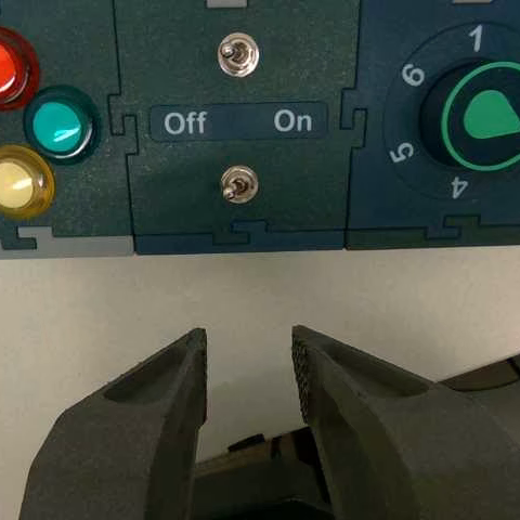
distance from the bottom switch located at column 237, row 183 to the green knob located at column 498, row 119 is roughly 10.7 centimeters
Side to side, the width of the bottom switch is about 1.6 centimeters.
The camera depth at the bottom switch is 20.9 centimeters.
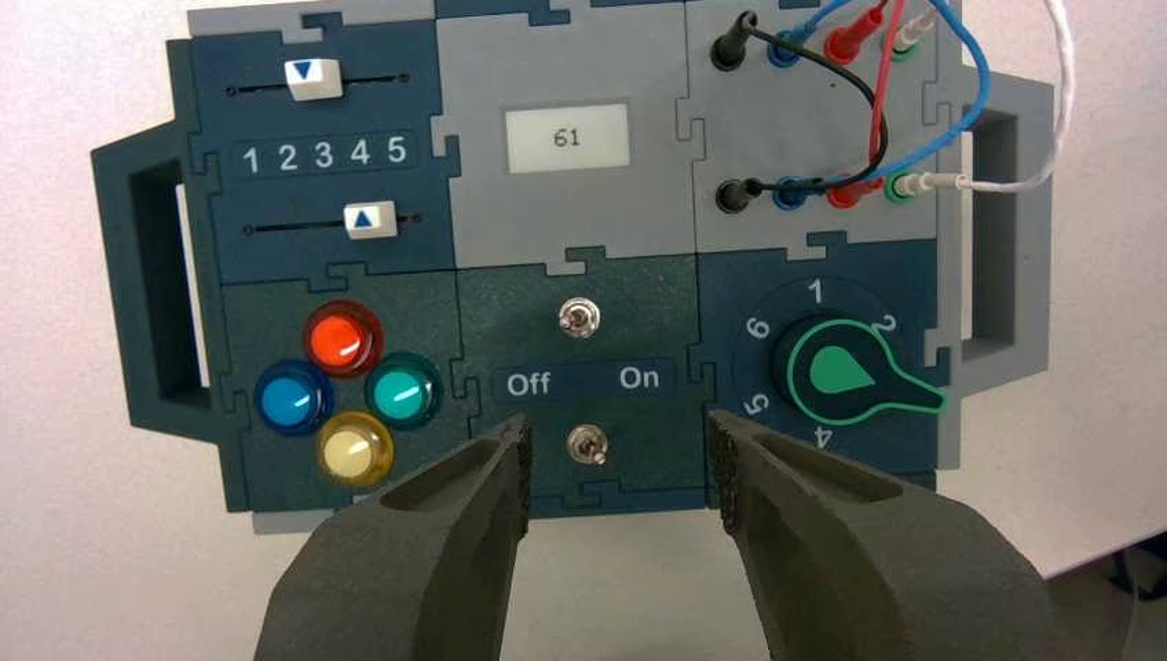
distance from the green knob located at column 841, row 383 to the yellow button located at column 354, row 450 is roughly 19.7 centimeters
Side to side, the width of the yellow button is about 3.0 centimeters.
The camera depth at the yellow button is 24.6 centimeters.
